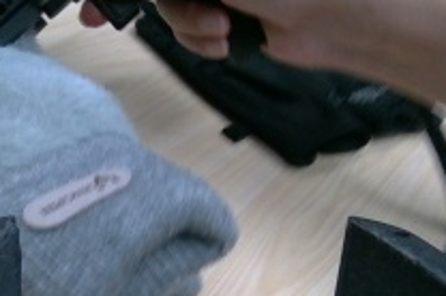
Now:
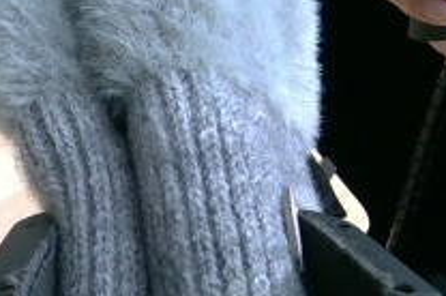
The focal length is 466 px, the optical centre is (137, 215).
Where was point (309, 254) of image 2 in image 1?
on the gripper
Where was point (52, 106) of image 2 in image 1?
moved
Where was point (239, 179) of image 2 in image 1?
moved
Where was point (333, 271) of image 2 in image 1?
on the gripper
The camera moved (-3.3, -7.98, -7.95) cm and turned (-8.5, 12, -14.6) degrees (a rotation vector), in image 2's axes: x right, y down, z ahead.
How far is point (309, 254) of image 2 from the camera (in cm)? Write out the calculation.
Same point in image 1: it moves with the camera, so can't triangulate
Depth ≈ 8.8 cm
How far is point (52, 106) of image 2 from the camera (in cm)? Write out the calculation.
Same point in image 1: it moved, so can't triangulate
Depth ≈ 9.0 cm
